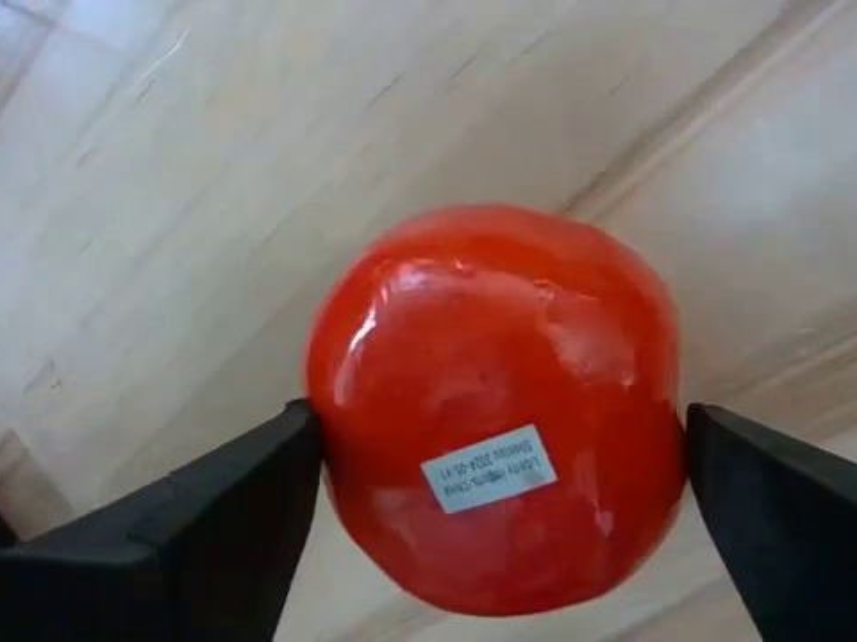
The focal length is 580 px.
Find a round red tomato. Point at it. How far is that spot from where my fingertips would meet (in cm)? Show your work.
Where the fingertips would meet: at (506, 427), depth ≈ 11.0 cm
Round red tomato: at (500, 357), depth ≈ 9.0 cm
Ahead = object depth − fingertip depth = 9.0 − 11.0 = -2.0 cm
Right of the fingertips ≈ -0.3 cm
Down from the fingertips ≈ -1.4 cm
Straight-line distance = √(ahead² + right² + down²) = √((-2.0)² + (-0.3)² + (-1.4)²) = 2.5 cm
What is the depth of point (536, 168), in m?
0.142
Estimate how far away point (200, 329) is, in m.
0.176
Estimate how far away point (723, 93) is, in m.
0.128
